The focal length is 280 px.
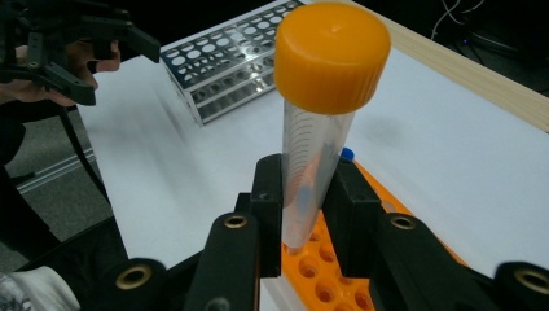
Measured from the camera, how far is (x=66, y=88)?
240 mm

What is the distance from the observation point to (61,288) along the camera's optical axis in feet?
1.254

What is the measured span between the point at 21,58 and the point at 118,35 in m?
0.088

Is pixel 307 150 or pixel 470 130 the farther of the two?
pixel 470 130

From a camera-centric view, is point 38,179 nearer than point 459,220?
No

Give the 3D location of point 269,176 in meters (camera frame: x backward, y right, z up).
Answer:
(-0.086, -0.001, -0.006)

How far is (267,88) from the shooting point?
434 millimetres

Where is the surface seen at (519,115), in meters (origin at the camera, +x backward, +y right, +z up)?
(-0.400, 0.353, 0.058)

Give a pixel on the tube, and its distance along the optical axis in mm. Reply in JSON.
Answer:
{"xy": [313, 156], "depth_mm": 66}

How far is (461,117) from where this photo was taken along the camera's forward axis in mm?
381

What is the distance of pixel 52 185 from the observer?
1215 mm

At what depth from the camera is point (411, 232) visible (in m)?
0.064

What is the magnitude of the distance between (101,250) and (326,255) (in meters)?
0.362

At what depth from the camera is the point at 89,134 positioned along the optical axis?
0.424 m

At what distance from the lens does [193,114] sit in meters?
0.396

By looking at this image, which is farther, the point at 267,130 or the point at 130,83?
the point at 130,83

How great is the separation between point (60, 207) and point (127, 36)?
115.9cm

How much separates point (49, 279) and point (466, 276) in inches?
19.91
